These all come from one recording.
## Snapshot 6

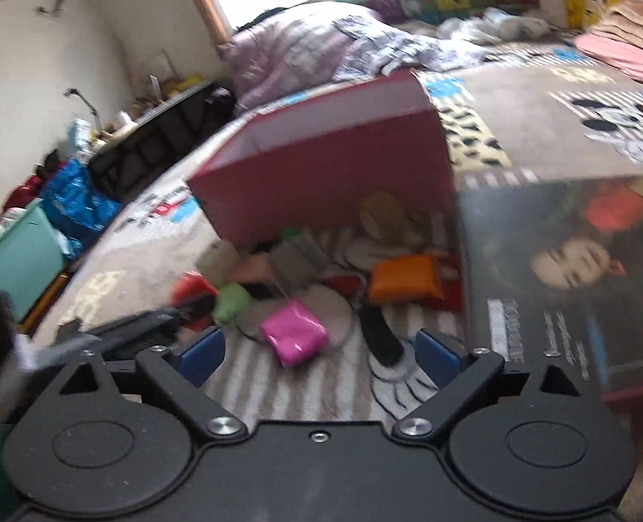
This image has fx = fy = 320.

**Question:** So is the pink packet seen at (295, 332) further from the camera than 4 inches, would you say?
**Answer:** yes

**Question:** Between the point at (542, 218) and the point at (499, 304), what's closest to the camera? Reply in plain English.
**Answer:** Comparing how far the point at (542, 218) and the point at (499, 304) are from the camera, the nearer is the point at (499, 304).

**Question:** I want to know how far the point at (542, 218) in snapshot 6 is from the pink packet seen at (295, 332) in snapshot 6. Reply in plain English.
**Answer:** The vector from the point at (542, 218) in snapshot 6 to the pink packet seen at (295, 332) in snapshot 6 has a length of 8 inches.

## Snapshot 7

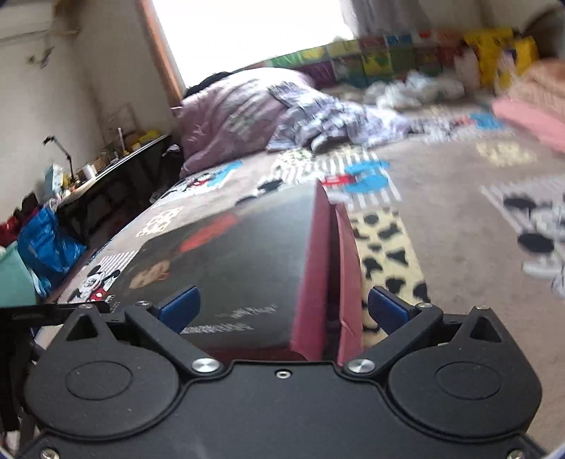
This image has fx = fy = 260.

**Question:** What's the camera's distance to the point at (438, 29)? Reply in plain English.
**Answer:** The point at (438, 29) has a depth from the camera of 39 inches.

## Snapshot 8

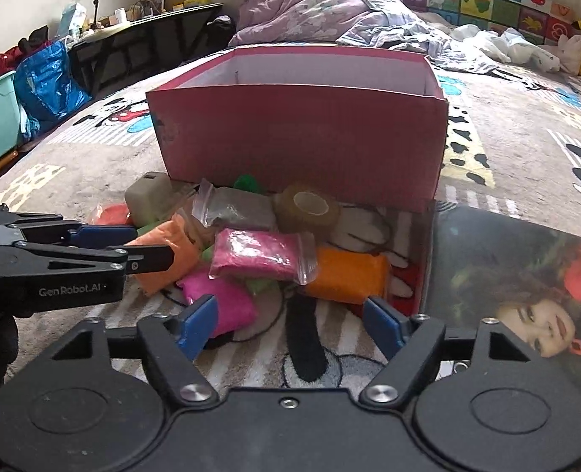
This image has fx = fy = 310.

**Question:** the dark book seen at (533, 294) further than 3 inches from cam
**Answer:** yes

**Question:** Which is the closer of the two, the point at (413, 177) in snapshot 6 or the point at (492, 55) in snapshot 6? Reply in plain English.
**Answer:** Comparing how far the point at (413, 177) in snapshot 6 and the point at (492, 55) in snapshot 6 are from the camera, the nearer is the point at (413, 177) in snapshot 6.

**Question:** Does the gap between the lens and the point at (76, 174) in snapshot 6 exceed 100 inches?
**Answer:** no

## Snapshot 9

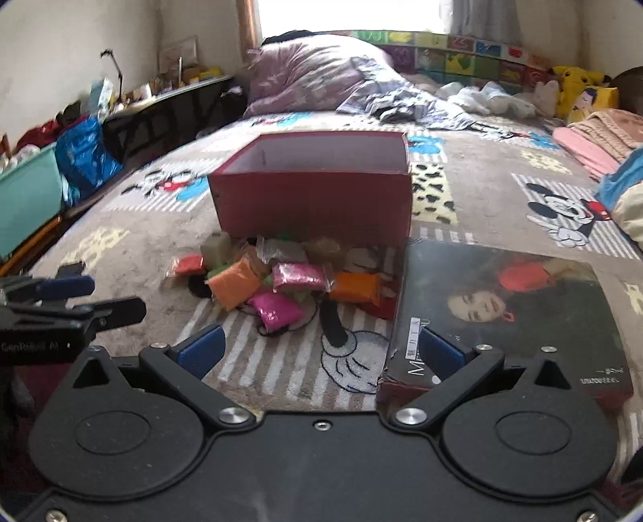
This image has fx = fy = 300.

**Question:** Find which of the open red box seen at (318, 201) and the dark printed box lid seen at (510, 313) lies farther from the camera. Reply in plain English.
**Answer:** Between the open red box seen at (318, 201) and the dark printed box lid seen at (510, 313), the greater distance from the camera belongs to the open red box.

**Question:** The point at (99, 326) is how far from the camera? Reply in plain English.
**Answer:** The estimated depth of the point at (99, 326) from the camera is 5 inches.

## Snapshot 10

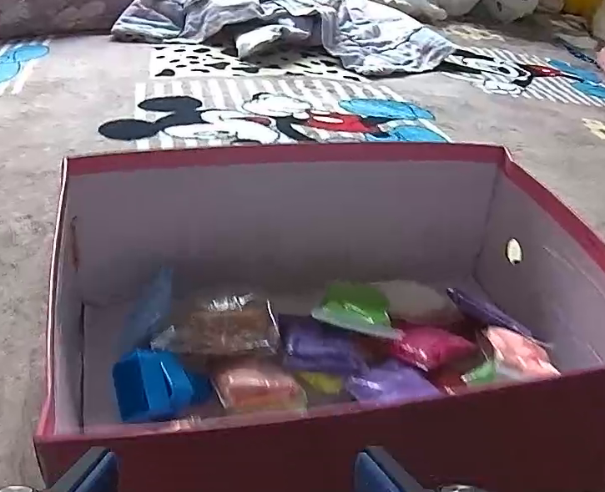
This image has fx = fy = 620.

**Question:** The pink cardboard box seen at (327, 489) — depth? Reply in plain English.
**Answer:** The pink cardboard box seen at (327, 489) has a depth from the camera of 8 inches.

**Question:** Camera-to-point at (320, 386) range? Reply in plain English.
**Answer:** From where the picture was taken, the point at (320, 386) is about 12 inches away.

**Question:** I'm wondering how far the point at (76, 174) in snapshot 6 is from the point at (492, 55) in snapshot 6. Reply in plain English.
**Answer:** The vector from the point at (492, 55) in snapshot 6 to the point at (76, 174) in snapshot 6 has a length of 64 inches.

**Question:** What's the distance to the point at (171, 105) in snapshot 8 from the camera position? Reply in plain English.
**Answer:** The depth at the point at (171, 105) in snapshot 8 is 10 inches.

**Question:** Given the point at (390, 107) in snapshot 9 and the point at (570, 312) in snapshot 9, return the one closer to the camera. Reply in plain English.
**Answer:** Between the point at (390, 107) in snapshot 9 and the point at (570, 312) in snapshot 9, the one that comes first in depth is the point at (570, 312) in snapshot 9.

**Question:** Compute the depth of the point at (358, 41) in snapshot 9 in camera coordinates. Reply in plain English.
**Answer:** As far as I can tell, the point at (358, 41) in snapshot 9 is 50 inches from the camera.

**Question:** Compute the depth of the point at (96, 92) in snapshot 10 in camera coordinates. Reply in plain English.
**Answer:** The z-distance from the camera to the point at (96, 92) in snapshot 10 is 29 inches.

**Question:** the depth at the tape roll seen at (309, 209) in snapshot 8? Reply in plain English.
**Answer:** The estimated depth of the tape roll seen at (309, 209) in snapshot 8 from the camera is 9 inches.

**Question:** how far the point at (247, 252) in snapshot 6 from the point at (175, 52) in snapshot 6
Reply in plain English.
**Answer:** The direct distance between the point at (247, 252) in snapshot 6 and the point at (175, 52) in snapshot 6 works out to 79 inches.

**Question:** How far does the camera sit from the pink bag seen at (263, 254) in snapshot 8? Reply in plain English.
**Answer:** The depth at the pink bag seen at (263, 254) in snapshot 8 is 8 inches.

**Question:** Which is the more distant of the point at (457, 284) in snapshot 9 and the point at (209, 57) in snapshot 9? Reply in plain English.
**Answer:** Between the point at (457, 284) in snapshot 9 and the point at (209, 57) in snapshot 9, the greater distance from the camera belongs to the point at (209, 57) in snapshot 9.

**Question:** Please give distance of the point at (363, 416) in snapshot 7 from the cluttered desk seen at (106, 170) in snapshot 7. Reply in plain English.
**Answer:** A string stretched from the point at (363, 416) in snapshot 7 to the cluttered desk seen at (106, 170) in snapshot 7 would measure 62 inches.

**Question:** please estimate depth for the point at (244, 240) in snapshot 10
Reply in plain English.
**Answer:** The depth of the point at (244, 240) in snapshot 10 is 15 inches.

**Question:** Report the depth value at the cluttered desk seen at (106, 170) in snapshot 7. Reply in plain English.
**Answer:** The range from the camera to the cluttered desk seen at (106, 170) in snapshot 7 is 47 inches.

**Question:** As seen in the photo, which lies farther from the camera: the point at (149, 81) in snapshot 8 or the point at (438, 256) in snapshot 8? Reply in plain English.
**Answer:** Seen from the camera, of the point at (149, 81) in snapshot 8 and the point at (438, 256) in snapshot 8 the further one is the point at (149, 81) in snapshot 8.

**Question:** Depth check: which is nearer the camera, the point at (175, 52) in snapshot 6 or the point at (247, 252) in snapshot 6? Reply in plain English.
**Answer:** Comparing how far the point at (175, 52) in snapshot 6 and the point at (247, 252) in snapshot 6 are from the camera, the nearer is the point at (247, 252) in snapshot 6.

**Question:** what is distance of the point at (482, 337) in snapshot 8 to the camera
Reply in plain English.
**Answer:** The z-distance from the camera to the point at (482, 337) in snapshot 8 is 3 inches.

